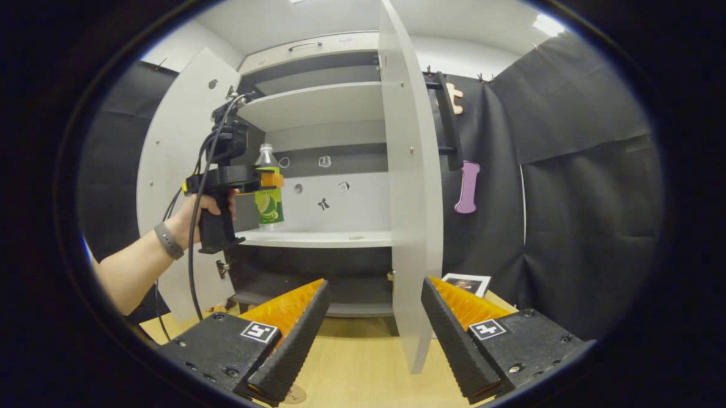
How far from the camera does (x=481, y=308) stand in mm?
81

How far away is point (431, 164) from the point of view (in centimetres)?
15.5

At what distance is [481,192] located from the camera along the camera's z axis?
0.87 meters

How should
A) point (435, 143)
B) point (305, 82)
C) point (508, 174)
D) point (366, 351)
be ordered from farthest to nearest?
1. point (508, 174)
2. point (305, 82)
3. point (366, 351)
4. point (435, 143)

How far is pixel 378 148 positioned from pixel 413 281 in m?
0.59

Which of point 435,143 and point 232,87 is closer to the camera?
point 435,143

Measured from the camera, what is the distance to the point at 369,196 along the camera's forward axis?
70.6cm

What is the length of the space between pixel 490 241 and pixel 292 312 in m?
1.07

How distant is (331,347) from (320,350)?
0.03 metres

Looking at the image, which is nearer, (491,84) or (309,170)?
(309,170)

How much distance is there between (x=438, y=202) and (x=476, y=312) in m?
0.10

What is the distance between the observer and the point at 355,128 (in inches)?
27.31

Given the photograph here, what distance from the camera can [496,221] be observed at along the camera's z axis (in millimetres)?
858

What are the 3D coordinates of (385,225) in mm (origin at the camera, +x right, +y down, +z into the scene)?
(82, 89, 706)

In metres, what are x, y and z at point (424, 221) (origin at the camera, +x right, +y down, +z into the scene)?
(0.053, 0.017, 0.162)

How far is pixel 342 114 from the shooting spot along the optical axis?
0.62m

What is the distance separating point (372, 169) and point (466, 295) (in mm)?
636

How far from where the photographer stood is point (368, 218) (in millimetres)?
709

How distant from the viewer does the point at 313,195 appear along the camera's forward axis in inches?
28.14

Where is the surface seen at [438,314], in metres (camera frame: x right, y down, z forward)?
(0.046, 0.077, 0.096)

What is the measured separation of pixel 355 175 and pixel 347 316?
1.715 feet

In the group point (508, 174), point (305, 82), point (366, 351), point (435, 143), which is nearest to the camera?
point (435, 143)

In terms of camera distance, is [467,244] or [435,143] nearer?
[435,143]
